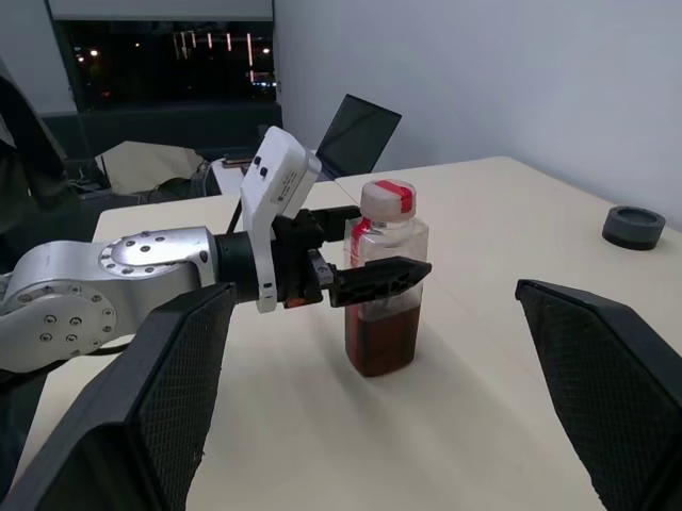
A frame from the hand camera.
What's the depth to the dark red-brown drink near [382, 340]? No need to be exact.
0.31 m
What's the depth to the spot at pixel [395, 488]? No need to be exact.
0.26 m
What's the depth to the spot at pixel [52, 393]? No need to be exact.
0.32 m
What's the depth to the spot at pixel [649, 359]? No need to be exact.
0.06 m
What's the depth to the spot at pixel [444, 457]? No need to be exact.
0.28 m
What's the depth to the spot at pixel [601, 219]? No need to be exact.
0.58 m
